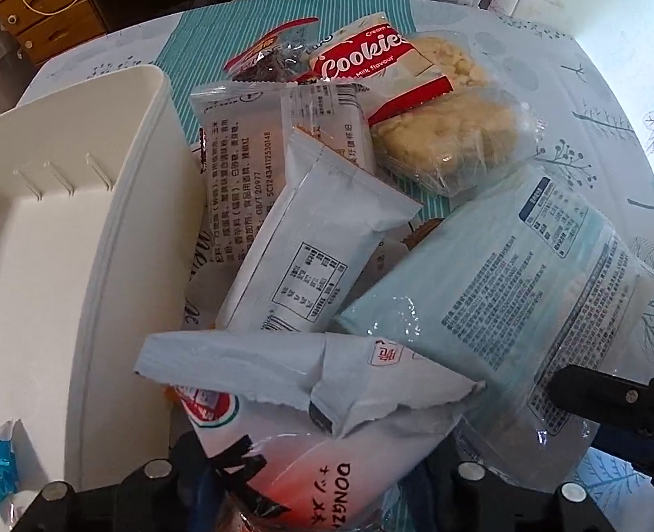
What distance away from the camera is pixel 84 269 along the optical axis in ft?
0.632

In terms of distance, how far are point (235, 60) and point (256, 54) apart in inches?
1.43

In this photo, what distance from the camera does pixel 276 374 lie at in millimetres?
83

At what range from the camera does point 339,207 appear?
0.424ft

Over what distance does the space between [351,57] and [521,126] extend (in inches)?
4.37

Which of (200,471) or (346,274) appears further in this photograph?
(346,274)

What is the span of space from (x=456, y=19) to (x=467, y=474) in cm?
37.9

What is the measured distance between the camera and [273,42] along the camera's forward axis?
0.702 feet

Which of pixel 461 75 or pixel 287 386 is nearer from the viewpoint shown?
pixel 287 386

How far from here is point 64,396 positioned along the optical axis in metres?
0.164

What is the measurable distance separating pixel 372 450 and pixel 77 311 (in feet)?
0.641

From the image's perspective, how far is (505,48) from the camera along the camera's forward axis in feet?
0.886

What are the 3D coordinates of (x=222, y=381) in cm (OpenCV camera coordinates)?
(-2.5, 2.7, 8.1)

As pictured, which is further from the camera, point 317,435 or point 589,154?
point 589,154

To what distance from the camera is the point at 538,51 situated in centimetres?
27.4

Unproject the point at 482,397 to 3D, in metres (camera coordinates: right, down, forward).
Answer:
(0.060, 0.048, 0.122)

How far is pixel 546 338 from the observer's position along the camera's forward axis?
0.416 feet

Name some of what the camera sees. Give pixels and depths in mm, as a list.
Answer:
- white plastic bin [18, 241]: 205 mm
